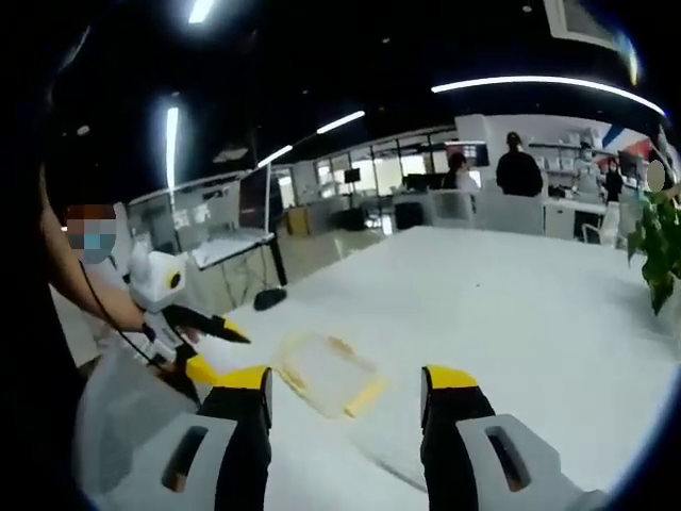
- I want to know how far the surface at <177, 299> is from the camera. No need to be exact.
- 24 cm.
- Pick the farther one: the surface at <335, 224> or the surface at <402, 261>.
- The surface at <335, 224>.
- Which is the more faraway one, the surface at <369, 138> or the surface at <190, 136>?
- The surface at <369, 138>.
